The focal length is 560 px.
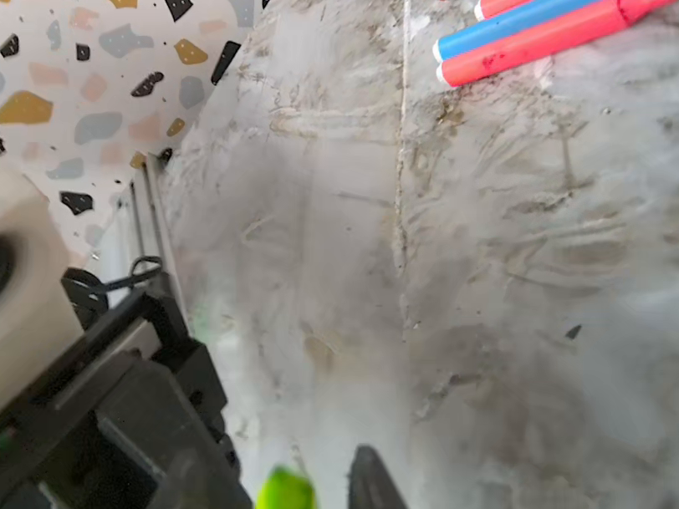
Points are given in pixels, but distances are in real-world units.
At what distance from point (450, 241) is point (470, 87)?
8.6cm

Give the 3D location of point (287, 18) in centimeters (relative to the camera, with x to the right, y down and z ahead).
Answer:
(-5.2, -21.4, 51.5)

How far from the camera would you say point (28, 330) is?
0.13 meters

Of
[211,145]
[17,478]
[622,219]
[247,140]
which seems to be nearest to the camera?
[17,478]

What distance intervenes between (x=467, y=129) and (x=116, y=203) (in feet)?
1.73

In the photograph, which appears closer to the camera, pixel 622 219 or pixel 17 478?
pixel 17 478

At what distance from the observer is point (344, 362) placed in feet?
1.05

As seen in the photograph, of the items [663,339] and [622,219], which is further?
[622,219]

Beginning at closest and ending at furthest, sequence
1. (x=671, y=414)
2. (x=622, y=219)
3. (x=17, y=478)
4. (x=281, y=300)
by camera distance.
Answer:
(x=17, y=478)
(x=671, y=414)
(x=622, y=219)
(x=281, y=300)

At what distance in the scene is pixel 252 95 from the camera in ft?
1.70

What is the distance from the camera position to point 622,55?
255 mm

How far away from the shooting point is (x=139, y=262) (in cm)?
57.4

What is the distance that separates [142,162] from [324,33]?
0.33 metres

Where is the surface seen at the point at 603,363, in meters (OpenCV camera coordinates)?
(0.094, 0.034, 0.227)

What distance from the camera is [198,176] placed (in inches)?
21.46

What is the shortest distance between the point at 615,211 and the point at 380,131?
158 millimetres

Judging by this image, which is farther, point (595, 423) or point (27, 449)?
point (595, 423)

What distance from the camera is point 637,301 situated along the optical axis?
0.735 feet

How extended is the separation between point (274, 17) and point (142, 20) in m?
0.17

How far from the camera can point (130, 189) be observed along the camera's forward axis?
68.2 centimetres

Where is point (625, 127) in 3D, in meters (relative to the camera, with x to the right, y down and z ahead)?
(0.118, -0.052, 0.245)

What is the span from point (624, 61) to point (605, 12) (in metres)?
0.02

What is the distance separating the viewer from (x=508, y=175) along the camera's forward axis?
27.9 cm
